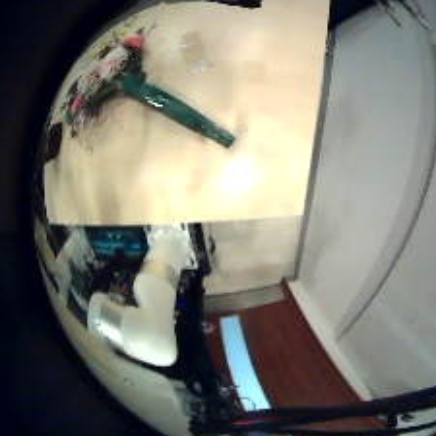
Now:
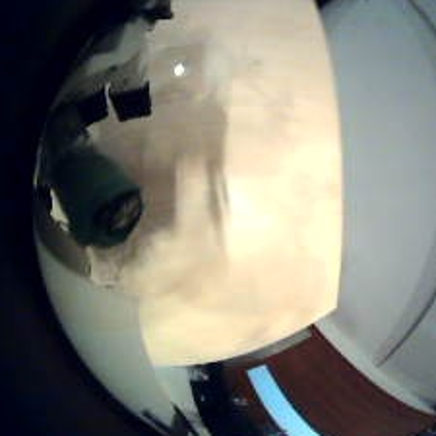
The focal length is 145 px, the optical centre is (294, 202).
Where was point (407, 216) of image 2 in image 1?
[379, 195]
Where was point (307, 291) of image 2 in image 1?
[287, 186]
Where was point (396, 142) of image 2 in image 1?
[381, 138]
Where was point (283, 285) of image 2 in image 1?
[276, 174]
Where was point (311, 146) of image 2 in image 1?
[302, 116]
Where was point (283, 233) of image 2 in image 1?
[283, 147]
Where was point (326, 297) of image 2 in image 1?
[297, 200]
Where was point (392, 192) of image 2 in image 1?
[371, 175]
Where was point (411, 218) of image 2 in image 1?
[381, 197]
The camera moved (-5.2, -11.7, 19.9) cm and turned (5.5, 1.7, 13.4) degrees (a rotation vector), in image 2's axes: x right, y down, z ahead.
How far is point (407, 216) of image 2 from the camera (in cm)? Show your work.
Same point in image 1: (379, 195)
Lens distortion: too large to triangulate
Depth by eye ≈ 46.6 cm
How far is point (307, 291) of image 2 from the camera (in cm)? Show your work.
Same point in image 1: (287, 186)
Lens distortion: too large to triangulate
Depth by eye ≈ 17.3 cm
